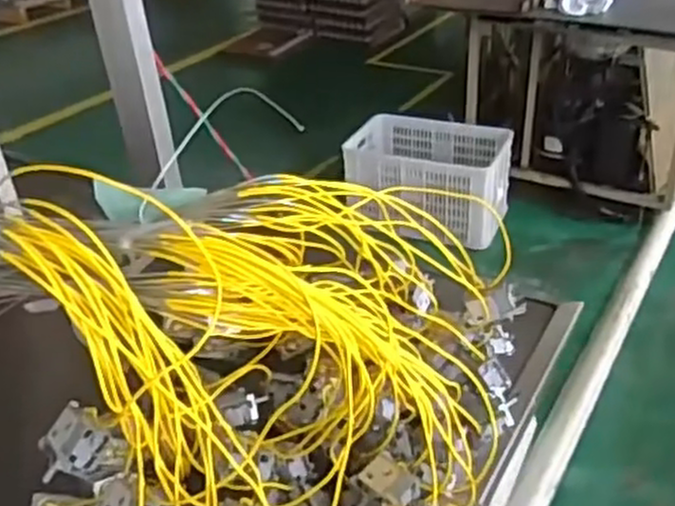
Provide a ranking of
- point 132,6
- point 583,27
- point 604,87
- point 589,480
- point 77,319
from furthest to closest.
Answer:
point 604,87
point 583,27
point 589,480
point 132,6
point 77,319

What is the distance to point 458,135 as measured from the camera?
2526 millimetres

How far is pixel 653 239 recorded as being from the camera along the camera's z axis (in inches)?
87.08

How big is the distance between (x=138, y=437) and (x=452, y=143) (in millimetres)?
2115

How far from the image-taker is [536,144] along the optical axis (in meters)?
2.471

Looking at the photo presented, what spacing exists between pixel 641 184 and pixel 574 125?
29.3 cm

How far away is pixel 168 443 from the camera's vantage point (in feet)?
1.859

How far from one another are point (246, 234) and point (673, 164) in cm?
190.9

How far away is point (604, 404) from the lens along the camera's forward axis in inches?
68.42

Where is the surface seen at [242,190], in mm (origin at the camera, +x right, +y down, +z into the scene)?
(-75, -50, 609)

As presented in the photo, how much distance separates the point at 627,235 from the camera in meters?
2.296

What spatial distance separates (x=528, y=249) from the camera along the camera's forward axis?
220.0 cm

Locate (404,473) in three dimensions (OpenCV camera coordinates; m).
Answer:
(0.056, 0.183, 0.631)

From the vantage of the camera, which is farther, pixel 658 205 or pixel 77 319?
pixel 658 205

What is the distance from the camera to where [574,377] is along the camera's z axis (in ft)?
5.947

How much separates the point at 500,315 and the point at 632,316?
1354 mm

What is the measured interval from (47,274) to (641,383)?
1505mm

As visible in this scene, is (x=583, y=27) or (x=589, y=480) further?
(x=583, y=27)

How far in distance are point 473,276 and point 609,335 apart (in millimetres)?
1292

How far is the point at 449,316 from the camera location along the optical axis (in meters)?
0.738

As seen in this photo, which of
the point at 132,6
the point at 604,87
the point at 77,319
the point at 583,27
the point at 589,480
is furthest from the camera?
the point at 604,87

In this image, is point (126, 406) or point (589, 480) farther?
point (589, 480)

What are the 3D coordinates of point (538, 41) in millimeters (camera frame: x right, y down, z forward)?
(632, -667, 2343)
